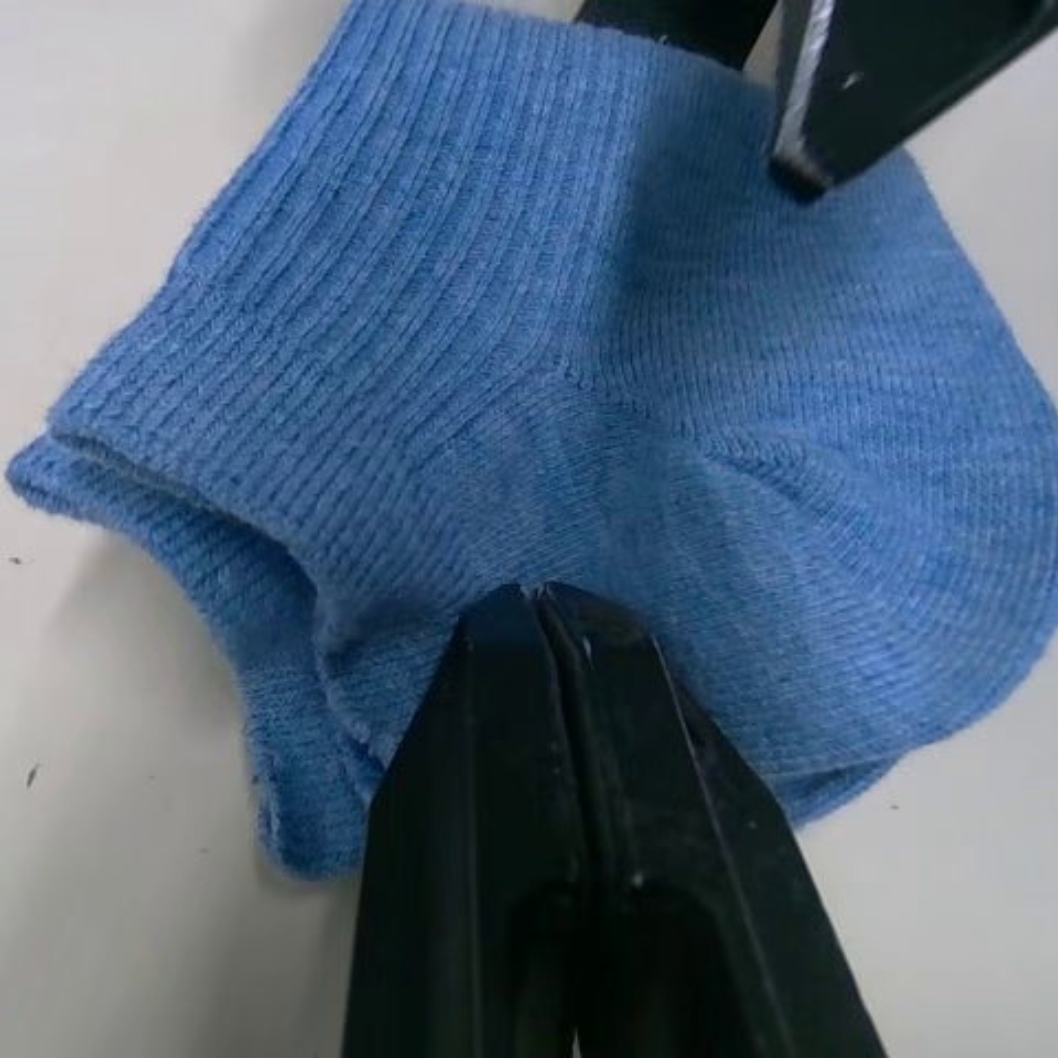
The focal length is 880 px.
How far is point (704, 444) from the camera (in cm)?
10.5
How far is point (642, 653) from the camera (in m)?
0.077
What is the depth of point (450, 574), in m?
0.093
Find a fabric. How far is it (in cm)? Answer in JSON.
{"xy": [505, 320], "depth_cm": 10.3}
